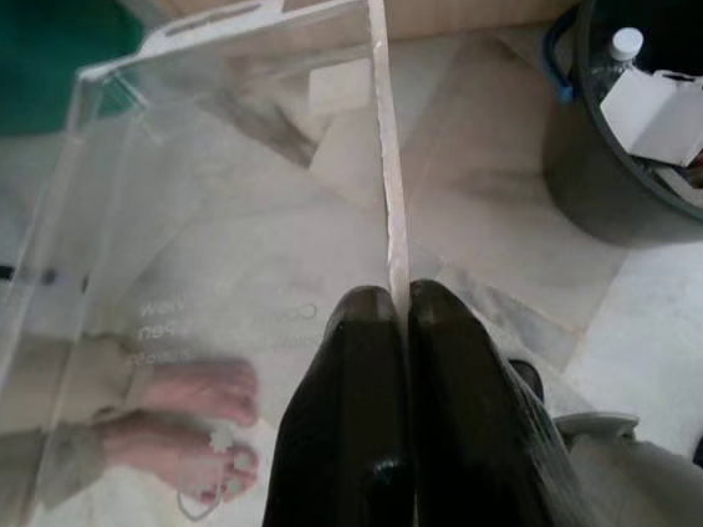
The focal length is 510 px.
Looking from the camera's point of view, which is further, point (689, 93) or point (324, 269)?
point (689, 93)

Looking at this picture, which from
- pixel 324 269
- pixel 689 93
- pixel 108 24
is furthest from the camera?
pixel 108 24

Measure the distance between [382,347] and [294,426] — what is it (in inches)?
0.63

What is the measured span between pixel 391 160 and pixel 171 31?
0.104 m

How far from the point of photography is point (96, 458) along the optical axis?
14.5 centimetres

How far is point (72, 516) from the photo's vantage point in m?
0.135

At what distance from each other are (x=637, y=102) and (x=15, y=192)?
37.97 inches

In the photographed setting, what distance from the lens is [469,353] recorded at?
0.069m

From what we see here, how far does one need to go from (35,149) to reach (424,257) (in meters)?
0.711

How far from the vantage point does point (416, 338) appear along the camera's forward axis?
0.079 m

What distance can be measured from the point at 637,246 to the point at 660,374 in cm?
16.2

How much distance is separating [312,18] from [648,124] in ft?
1.714

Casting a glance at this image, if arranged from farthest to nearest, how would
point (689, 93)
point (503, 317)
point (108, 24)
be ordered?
point (108, 24) → point (503, 317) → point (689, 93)

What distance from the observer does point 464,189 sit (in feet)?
2.308

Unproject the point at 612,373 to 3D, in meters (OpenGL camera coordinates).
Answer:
(0.326, -0.138, -0.623)

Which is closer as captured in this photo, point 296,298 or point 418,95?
point 296,298

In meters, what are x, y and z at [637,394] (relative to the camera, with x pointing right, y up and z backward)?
(0.352, -0.162, -0.614)

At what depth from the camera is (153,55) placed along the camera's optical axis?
16.4cm

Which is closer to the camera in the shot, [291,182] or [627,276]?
[291,182]

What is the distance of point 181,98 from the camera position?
0.176m

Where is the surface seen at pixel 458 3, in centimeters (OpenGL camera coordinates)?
(11.2, 27.3, -52.6)

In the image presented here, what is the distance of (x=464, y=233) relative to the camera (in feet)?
2.272

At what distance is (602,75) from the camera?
1.826ft
